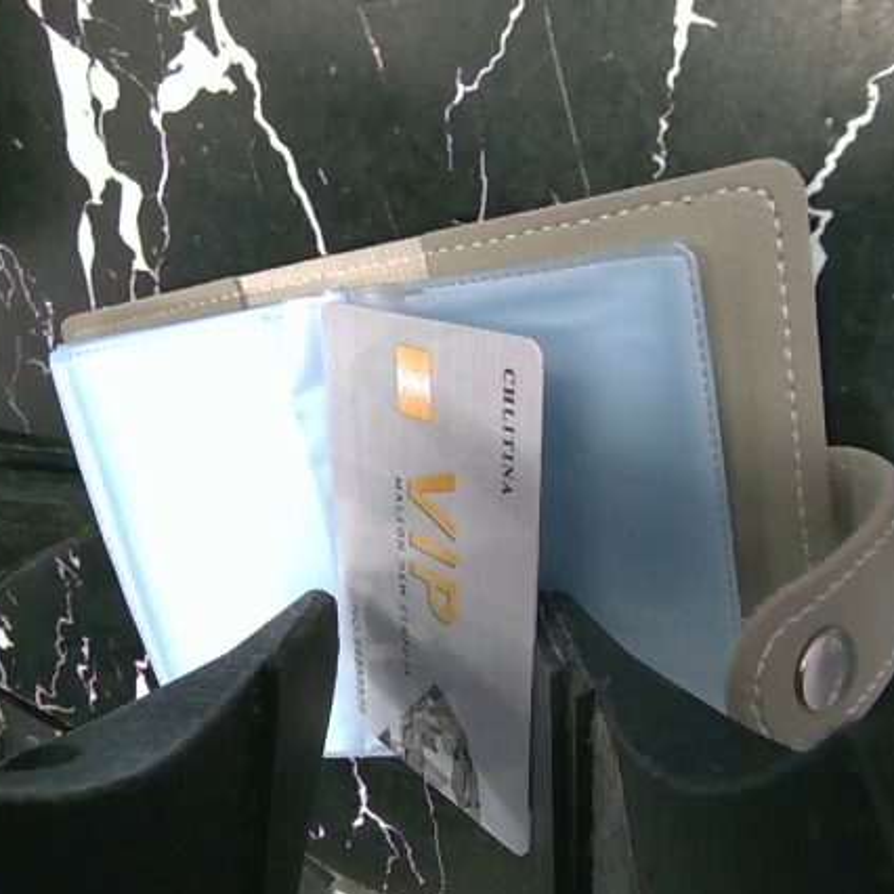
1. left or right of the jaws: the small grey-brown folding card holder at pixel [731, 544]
Right
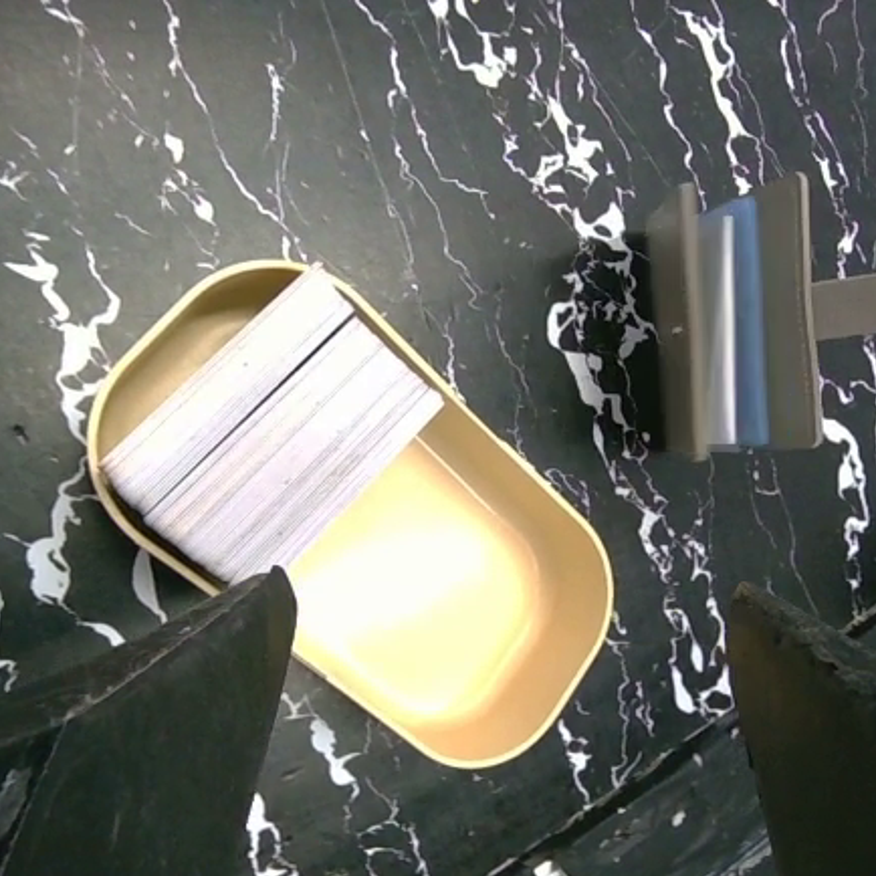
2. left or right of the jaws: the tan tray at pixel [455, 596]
Left
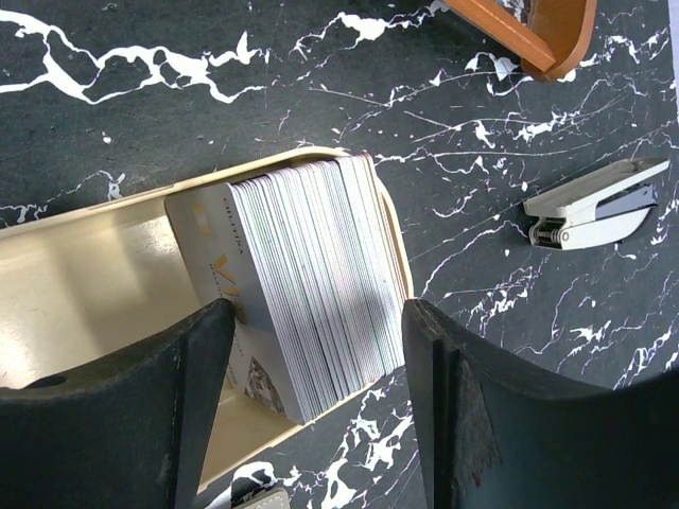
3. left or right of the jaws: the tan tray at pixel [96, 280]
Left
